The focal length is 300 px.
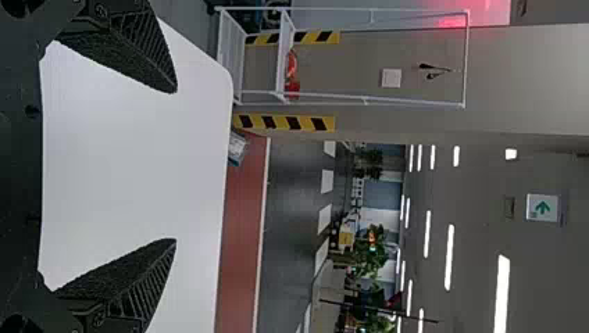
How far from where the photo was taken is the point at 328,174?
7480 millimetres

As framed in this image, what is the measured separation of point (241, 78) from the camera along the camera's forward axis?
2.272m

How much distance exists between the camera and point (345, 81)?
2129 millimetres

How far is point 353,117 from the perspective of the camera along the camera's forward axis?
2.092m

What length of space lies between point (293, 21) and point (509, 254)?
137.57 inches

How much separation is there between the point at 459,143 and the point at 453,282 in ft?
13.504

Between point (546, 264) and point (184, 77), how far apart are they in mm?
3509

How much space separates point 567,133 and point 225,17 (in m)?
2.228

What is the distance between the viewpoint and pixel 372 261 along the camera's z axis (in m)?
8.909

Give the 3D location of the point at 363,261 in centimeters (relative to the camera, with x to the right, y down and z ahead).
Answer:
(200.4, 281.7, 877.1)

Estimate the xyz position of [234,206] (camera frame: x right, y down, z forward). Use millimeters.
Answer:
(-502, 338, 2497)

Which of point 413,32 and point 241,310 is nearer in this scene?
point 413,32

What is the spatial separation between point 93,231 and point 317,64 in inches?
81.07

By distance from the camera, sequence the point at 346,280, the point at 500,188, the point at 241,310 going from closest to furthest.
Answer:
the point at 241,310, the point at 500,188, the point at 346,280

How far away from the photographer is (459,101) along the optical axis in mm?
1930

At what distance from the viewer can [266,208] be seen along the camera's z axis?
10.811ft

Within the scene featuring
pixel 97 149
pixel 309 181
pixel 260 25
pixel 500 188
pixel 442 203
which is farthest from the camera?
pixel 442 203

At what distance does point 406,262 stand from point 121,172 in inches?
412.48

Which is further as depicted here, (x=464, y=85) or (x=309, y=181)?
(x=309, y=181)

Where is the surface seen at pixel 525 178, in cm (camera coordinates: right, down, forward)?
(248.9, 14.0, 320.7)

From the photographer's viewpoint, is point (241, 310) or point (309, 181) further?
point (309, 181)

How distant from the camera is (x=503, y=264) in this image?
349.5cm

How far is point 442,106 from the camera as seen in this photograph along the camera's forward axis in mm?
1942
